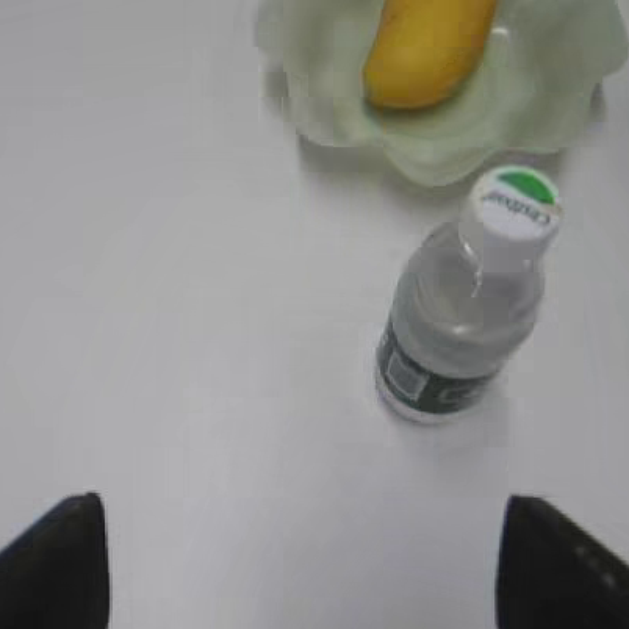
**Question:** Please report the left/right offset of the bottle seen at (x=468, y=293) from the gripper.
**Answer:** Right 6.7 centimeters

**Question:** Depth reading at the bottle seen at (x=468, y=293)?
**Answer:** 29.4 centimeters

